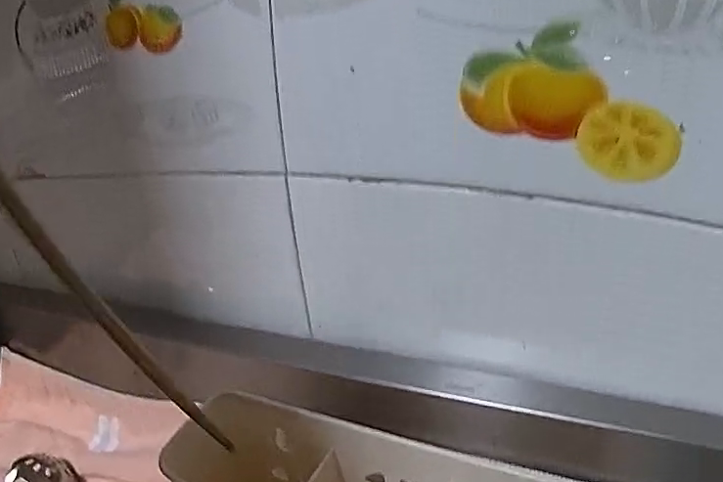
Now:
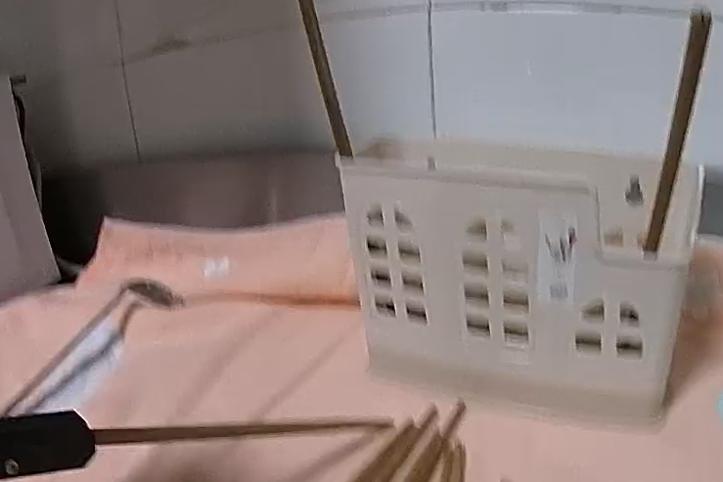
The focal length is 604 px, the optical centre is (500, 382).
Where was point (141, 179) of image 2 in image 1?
[26, 318]
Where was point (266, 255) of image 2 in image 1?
[150, 433]
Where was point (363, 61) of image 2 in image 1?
[220, 230]
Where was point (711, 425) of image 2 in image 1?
out of view
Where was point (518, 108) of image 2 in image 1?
[402, 309]
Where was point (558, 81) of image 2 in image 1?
[450, 283]
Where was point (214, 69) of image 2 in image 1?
[75, 212]
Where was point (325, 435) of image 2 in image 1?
out of view
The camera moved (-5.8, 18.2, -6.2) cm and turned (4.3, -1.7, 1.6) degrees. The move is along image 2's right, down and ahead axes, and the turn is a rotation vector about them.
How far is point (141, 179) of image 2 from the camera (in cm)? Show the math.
Match in image 1: (26, 318)
Lens distortion: too large to triangulate
Estimated depth ≈ 48.3 cm
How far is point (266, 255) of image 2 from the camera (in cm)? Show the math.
Match in image 1: (150, 433)
Lens distortion: too large to triangulate
Estimated depth ≈ 46.7 cm
